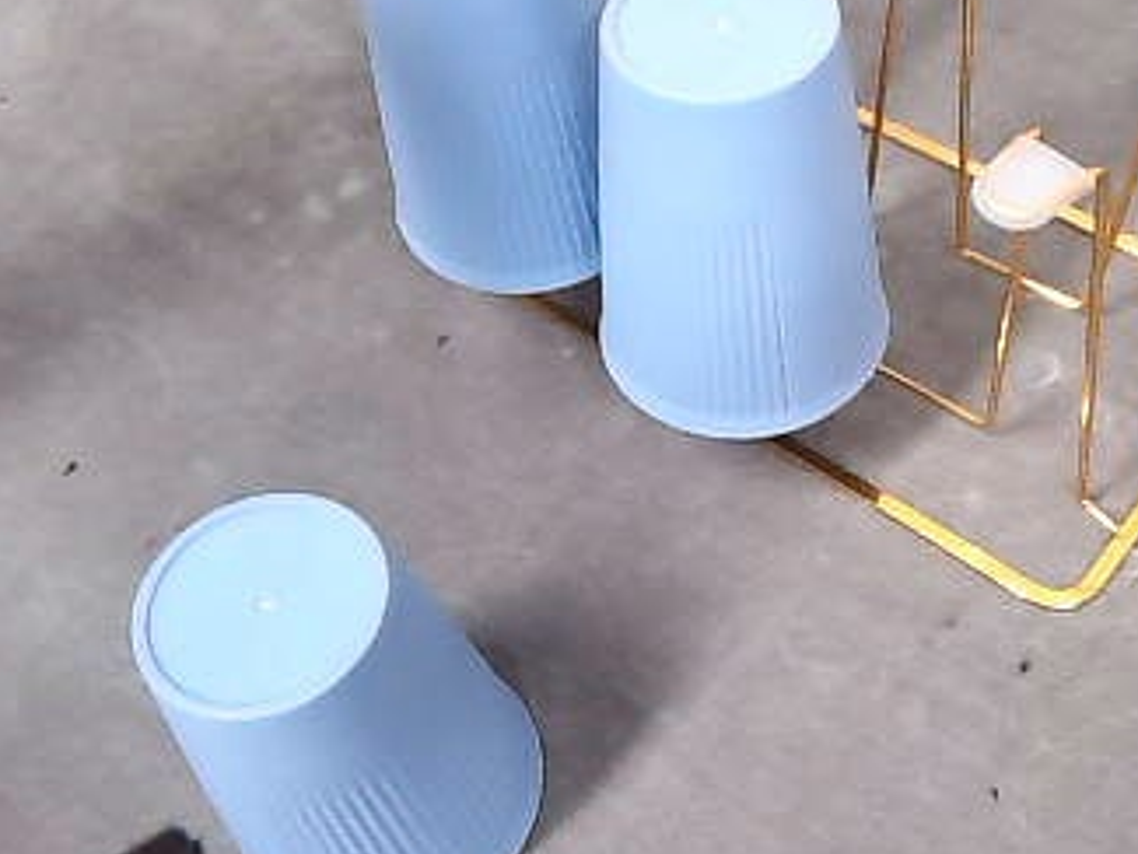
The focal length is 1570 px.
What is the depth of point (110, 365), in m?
0.520
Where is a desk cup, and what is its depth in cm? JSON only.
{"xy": [334, 726], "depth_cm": 33.7}
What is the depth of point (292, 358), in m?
0.515
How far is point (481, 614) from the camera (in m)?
0.458
